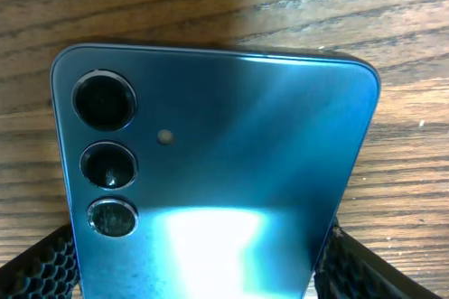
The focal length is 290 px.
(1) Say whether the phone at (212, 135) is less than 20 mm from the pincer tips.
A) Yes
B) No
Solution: B
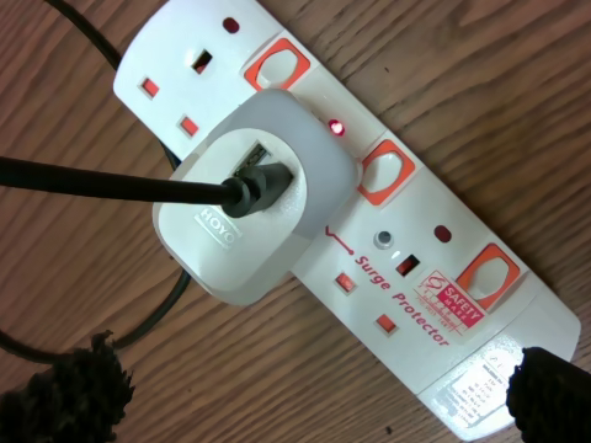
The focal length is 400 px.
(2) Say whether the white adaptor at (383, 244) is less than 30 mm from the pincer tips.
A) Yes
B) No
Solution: B
